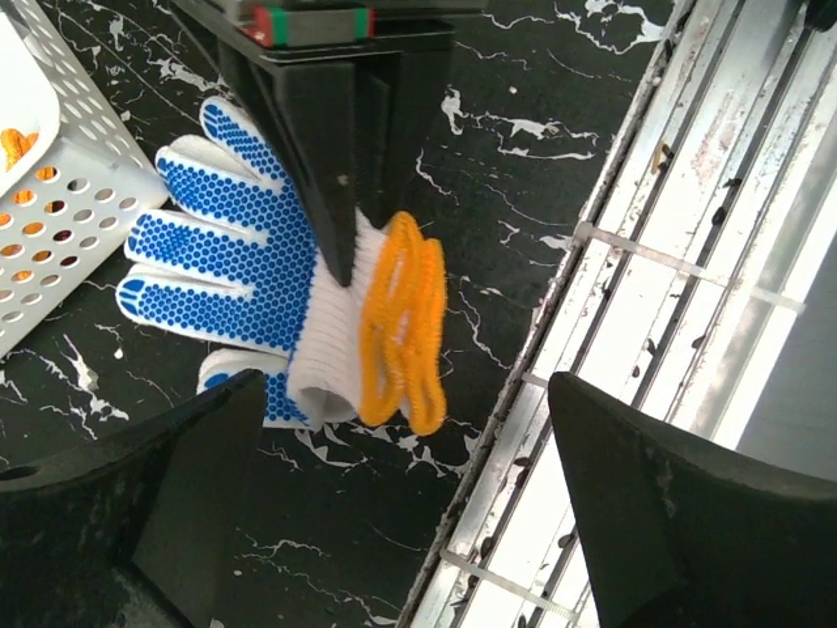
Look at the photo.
How far is the blue dotted palm from the end of the gripper fingers (centimetres)? Answer in a sentence.
It's 14.3 cm.
